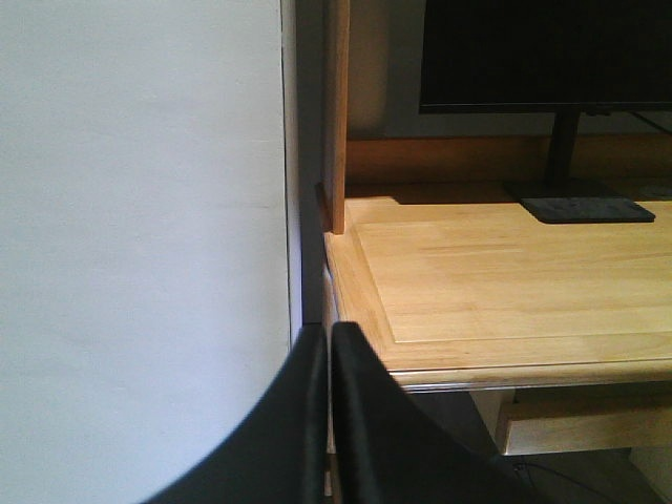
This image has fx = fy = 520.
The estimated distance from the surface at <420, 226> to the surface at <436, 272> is 14.3 centimetres.
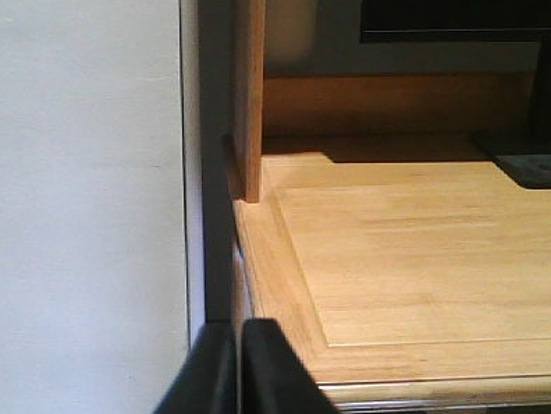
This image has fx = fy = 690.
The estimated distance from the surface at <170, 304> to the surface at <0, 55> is 32.0 centimetres.
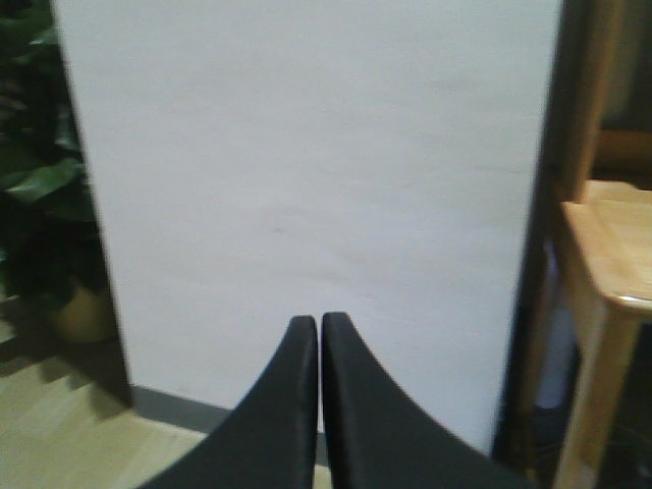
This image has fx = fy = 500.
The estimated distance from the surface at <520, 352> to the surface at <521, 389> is 9.5 centimetres.
